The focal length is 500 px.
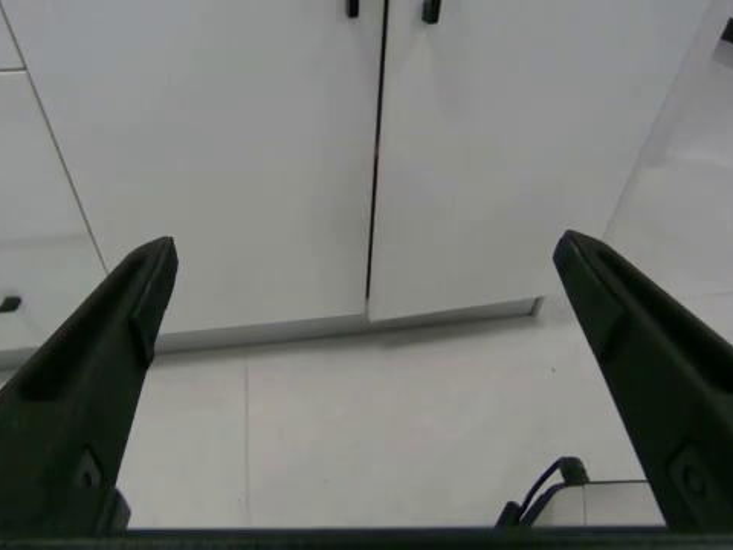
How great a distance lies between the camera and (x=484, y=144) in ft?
2.230

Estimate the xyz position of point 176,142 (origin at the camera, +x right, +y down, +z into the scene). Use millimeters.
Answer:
(-233, -162, 600)

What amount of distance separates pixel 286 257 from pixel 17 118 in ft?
1.222

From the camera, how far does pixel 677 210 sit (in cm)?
136.0

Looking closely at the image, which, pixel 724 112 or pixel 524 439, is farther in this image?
pixel 724 112

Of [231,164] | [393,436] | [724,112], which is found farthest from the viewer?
[724,112]

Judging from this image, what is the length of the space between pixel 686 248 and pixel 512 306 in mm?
581

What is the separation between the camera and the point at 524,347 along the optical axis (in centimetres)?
93.1

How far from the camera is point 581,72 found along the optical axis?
2.092ft

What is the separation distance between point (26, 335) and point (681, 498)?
2.860 feet

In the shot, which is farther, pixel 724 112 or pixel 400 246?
pixel 724 112

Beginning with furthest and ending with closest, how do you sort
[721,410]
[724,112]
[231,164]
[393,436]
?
[724,112] > [393,436] > [231,164] > [721,410]

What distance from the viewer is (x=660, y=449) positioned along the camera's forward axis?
3.67 inches

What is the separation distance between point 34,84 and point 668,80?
0.763 meters

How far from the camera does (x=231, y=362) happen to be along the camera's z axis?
0.866m

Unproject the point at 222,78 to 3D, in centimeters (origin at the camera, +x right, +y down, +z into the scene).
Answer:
(-16.6, -22.5, 56.6)

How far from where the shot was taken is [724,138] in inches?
64.92

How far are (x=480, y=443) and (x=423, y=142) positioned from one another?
0.467 metres

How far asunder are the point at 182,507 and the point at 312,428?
0.719ft

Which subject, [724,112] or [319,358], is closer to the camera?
[319,358]

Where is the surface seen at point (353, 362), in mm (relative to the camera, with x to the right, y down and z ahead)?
(-24, 155, 883)

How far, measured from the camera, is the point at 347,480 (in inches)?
28.81

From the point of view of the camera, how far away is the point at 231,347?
0.887m
